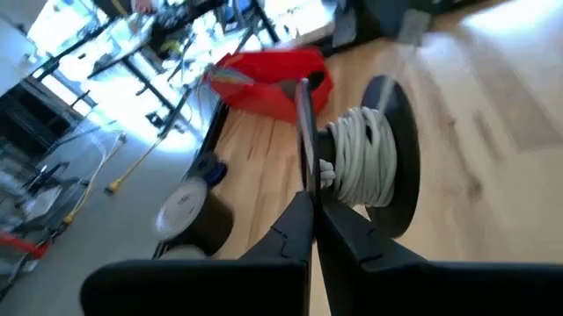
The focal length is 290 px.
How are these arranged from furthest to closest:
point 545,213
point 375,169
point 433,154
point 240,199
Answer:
1. point 240,199
2. point 433,154
3. point 545,213
4. point 375,169

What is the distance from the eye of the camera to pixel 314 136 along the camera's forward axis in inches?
4.49

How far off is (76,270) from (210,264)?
2745mm

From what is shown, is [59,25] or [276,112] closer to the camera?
[276,112]

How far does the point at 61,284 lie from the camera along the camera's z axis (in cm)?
210.2

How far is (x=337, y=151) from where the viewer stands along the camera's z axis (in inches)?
4.78

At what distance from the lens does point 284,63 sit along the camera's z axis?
0.573 metres

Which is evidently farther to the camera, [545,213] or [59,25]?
[59,25]

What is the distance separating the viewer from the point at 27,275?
241.3cm

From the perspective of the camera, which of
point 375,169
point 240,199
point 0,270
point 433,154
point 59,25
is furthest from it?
point 59,25

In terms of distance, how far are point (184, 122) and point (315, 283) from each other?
3.005m

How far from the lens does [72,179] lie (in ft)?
10.653

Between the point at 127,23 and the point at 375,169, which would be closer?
the point at 375,169

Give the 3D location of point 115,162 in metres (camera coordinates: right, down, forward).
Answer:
(-1.919, 0.022, 3.214)

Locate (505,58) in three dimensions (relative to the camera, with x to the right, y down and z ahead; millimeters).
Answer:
(332, -154, 422)

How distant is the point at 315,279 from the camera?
34.3 cm

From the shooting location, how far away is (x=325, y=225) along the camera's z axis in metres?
0.086

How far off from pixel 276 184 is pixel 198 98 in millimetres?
3078

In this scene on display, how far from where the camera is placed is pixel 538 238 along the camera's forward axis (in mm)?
269

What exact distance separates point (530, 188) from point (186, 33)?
11.745ft

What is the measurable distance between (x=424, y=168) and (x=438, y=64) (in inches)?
8.83

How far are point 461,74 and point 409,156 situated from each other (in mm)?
419

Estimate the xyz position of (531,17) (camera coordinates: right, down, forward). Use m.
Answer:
(0.397, -0.230, 0.452)
